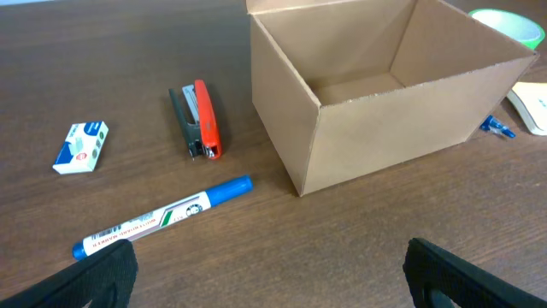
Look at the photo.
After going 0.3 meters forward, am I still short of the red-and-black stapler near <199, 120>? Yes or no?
No.
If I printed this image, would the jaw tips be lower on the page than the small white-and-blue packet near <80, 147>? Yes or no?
Yes.
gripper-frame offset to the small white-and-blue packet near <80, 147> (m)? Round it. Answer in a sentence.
You'd move 0.18 meters to the left, 0.03 meters down and 0.16 meters forward.
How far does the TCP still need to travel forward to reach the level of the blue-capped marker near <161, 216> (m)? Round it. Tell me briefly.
Around 0.10 meters to go.
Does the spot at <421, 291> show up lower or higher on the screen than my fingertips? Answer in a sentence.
The spot at <421, 291> is lower in the photo.
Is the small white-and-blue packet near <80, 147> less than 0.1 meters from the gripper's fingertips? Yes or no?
No.
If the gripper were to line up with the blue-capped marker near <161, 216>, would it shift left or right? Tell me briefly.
My answer: left.
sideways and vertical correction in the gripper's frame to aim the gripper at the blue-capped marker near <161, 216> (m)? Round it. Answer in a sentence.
To line the gripper up with the blue-capped marker near <161, 216> in its own frame, it should move 0.09 meters to the left and 0.06 meters down.
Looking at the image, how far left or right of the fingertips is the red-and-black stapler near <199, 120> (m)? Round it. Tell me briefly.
0.07 meters to the left, approximately.
